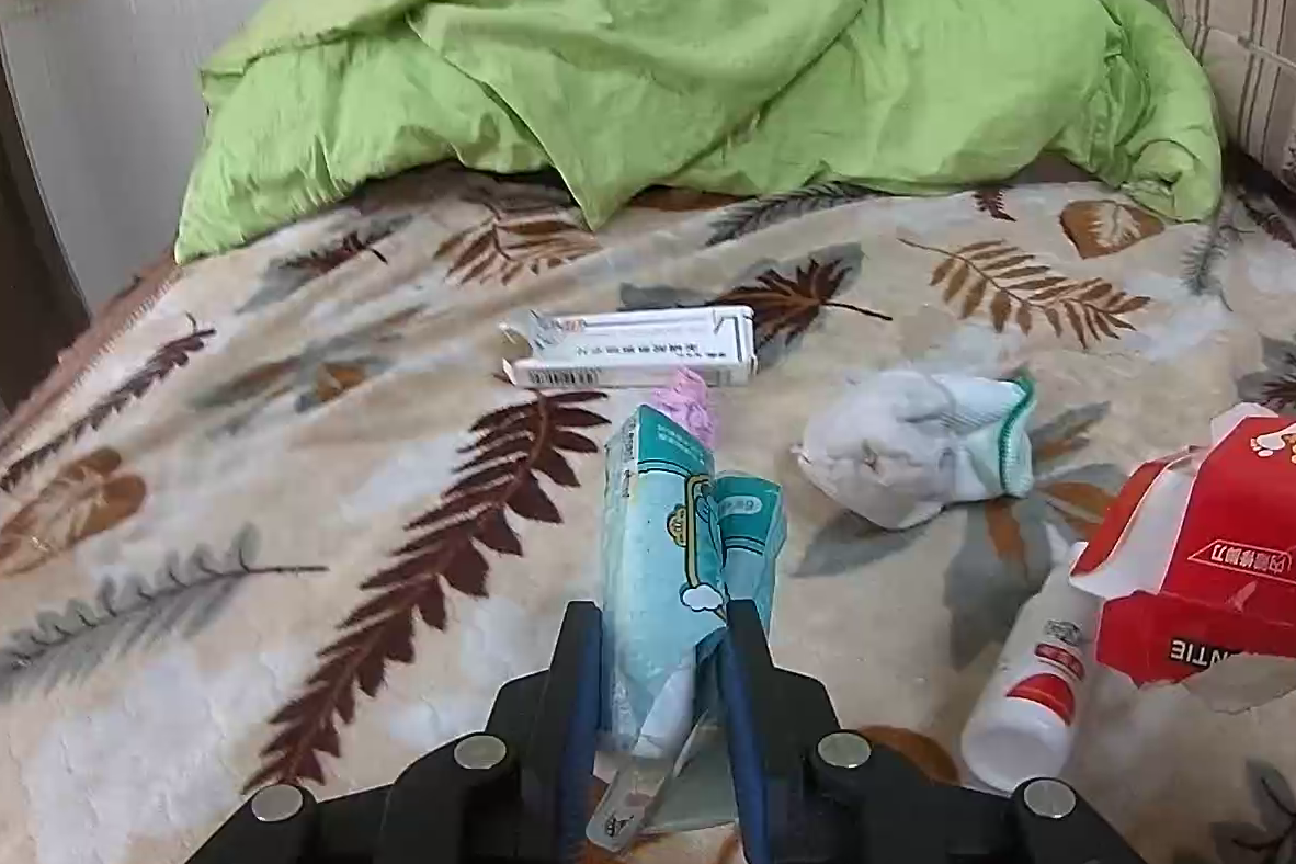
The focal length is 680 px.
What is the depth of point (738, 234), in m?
0.454
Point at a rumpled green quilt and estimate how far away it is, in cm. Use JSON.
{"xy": [666, 35], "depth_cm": 45.4}
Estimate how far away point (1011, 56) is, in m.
0.478
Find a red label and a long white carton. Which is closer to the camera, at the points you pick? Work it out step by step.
Red label: pixel (1033, 693), depth ~ 14.2 cm
Long white carton: pixel (633, 350), depth ~ 31.6 cm
Depths: 14.2 < 31.6
Answer: red label
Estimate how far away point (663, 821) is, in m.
0.107
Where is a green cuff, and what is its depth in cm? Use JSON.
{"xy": [1015, 440], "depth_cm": 22.9}
